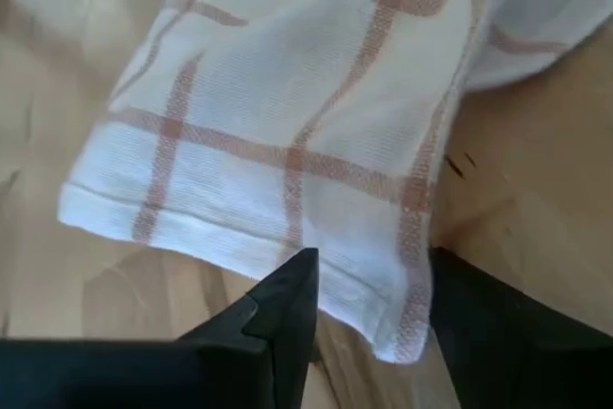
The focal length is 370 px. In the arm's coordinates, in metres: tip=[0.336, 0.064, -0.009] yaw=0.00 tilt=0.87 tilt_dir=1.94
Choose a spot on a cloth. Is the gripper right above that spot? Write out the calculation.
Cloth: pixel (265, 148)
Spot straight below the gripper: (374, 267)
Offset right in the image ≈ -0.034 m
Offset up in the image ≈ 0.042 m
Image right, in the arm's axes = (cos(yaw), sin(yaw)) = (cos(0.00), sin(0.00)) = (1.000, 0.000)
Image up, in the arm's axes = (-sin(yaw), cos(yaw)) = (0.000, 1.000)
Move = offset right × image right + offset up × image up = -0.034 × (1.000, 0.000) + 0.042 × (0.000, 1.000) = (-0.034, 0.042) m
New position = tip + move = (0.336, 0.064) + (-0.034, 0.042) = (0.302, 0.106) m
Distance to move = √((-0.034)² + 0.042²) = 0.054 m
Lined up (within 0.02 m)? 0.054 ≥ 0.02, so no
